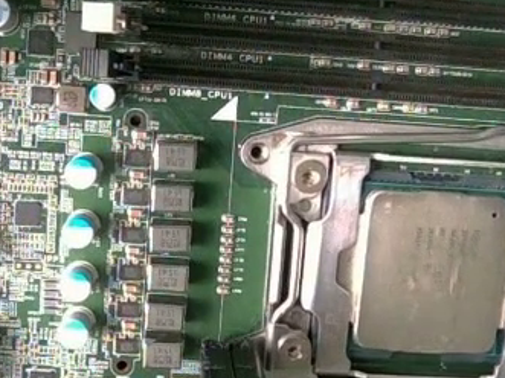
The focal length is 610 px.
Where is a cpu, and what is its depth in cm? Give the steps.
Pixel: (431, 270)
Endpoints: (433, 191), (433, 352)
Apparent span = 352 - 191 = 161 px
True span ≈ 4.4 cm
Depth = focal length · true span / apparent span = 610 · 4.4 / 161 = 16.7 cm
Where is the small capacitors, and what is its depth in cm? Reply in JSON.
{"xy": [78, 241], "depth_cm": 15.6}
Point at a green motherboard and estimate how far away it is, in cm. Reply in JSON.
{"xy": [19, 235], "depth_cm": 16.3}
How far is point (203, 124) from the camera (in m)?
0.161
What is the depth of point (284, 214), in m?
0.159
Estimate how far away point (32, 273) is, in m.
0.164
